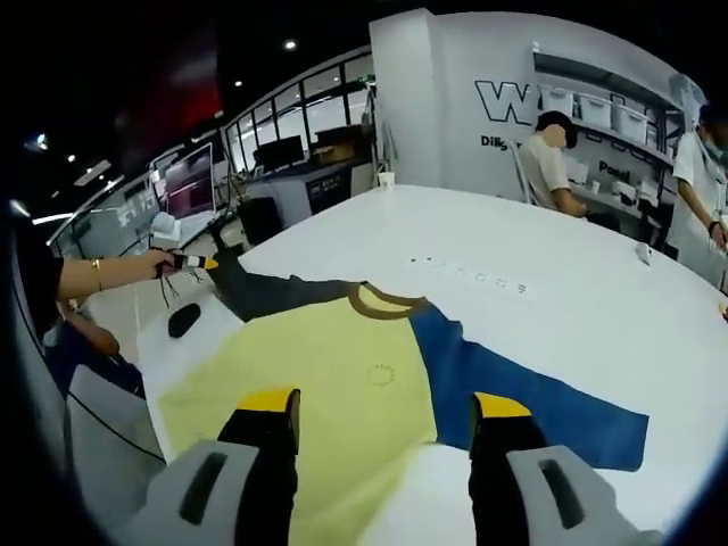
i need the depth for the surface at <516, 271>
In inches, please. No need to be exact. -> 17 inches or so.
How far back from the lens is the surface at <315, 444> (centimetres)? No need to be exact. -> I'd say 21 centimetres.
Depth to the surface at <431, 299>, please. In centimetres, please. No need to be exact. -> That's 40 centimetres.
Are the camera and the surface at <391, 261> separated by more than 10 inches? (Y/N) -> Y
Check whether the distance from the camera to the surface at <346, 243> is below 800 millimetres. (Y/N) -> Y
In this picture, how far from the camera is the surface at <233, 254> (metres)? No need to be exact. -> Its depth is about 0.58 metres.
